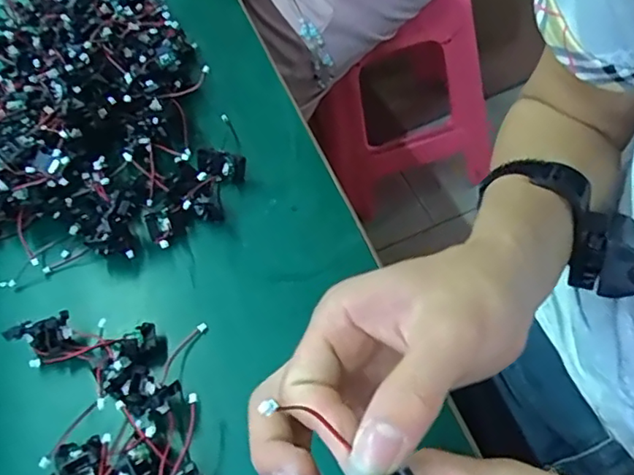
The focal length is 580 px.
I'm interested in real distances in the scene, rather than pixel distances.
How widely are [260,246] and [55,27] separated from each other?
0.271 metres

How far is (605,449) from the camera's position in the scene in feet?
1.171

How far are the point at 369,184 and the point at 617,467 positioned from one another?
0.920 m

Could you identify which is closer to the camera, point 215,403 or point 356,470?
point 356,470

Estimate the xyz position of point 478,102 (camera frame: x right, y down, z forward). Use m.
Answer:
(0.329, -0.276, 1.161)

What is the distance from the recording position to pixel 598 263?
1.053 feet

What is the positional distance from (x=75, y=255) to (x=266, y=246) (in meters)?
0.139

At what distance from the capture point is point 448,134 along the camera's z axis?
46.22 inches

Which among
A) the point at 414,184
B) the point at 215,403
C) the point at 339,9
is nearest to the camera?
the point at 215,403

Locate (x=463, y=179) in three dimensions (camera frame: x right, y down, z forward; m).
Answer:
(0.353, -0.141, 1.372)

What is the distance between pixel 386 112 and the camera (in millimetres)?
1553

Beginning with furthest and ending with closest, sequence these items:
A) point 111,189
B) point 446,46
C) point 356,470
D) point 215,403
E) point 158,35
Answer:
point 446,46 > point 158,35 > point 111,189 > point 215,403 > point 356,470

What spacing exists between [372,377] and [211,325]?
14.7 centimetres

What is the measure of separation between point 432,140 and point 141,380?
953mm

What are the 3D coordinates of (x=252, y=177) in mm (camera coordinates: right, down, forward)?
(-48, -45, 435)

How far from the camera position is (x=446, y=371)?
0.658ft

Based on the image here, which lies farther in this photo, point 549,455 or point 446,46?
point 446,46

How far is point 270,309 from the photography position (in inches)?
14.52

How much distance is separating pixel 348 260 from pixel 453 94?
842mm

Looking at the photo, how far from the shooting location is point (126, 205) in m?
0.401

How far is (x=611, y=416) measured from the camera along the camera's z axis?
363mm

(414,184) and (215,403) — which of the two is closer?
(215,403)

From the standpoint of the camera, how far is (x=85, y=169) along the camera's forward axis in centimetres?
43.7
